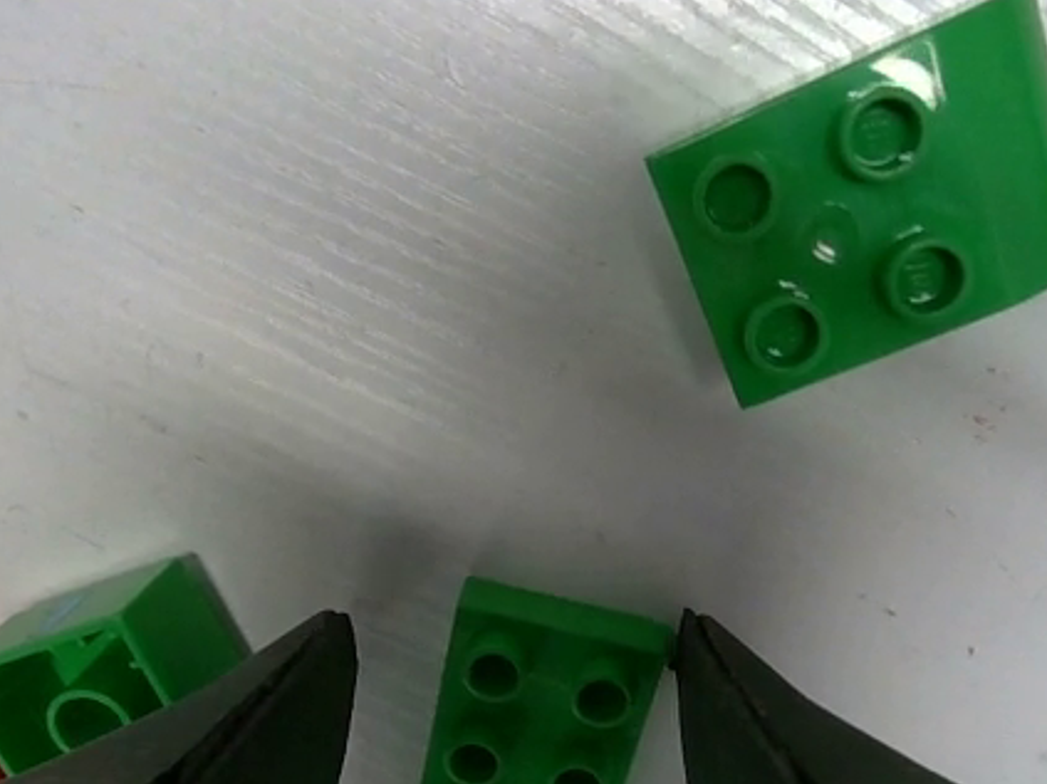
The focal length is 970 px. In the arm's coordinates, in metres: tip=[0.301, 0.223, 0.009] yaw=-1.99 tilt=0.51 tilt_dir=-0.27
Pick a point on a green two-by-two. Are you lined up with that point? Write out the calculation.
Green two-by-two: pixel (870, 194)
Spot straight below the gripper: (514, 639)
Gap right in the image ≈ 0.041 m
Gap up in the image ≈ 0.066 m
Image right, in the arm's axes = (cos(yaw), sin(yaw)) = (cos(-1.99), sin(-1.99)) = (-0.407, -0.913)
Image up, in the arm's axes = (-sin(yaw), cos(yaw)) = (0.913, -0.407)
Move = gap right * image right + gap up * image up = 0.041 * (-0.407, -0.913) + 0.066 * (0.913, -0.407) = (0.044, -0.064) m
Target = tip + move = (0.301, 0.223) + (0.044, -0.064) = (0.345, 0.159) m
Length of the move = sqrt(0.044^2 + (-0.064)^2) = 0.078 m
Lined up (within 0.02 m)? 0.078 >= 0.02, so no
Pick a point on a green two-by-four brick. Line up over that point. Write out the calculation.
Green two-by-four brick: pixel (528, 777)
Spot straight below the gripper: (514, 639)
Gap right in the image ≈ 0.003 m
Gap up in the image ≈ -0.022 m
Image right, in the arm's axes = (cos(yaw), sin(yaw)) = (cos(-1.99), sin(-1.99)) = (-0.407, -0.913)
Image up, in the arm's axes = (-sin(yaw), cos(yaw)) = (0.913, -0.407)
Move = gap right * image right + gap up * image up = 0.003 * (-0.407, -0.913) + (-0.022) * (0.913, -0.407) = (-0.021, 0.006) m
Target = tip + move = (0.301, 0.223) + (-0.021, 0.006) = (0.280, 0.229) m
Length of the move = sqrt((-0.021)^2 + 0.006^2) = 0.022 m
Lined up to begin with (within 0.02 m)? 0.022 >= 0.02, so no
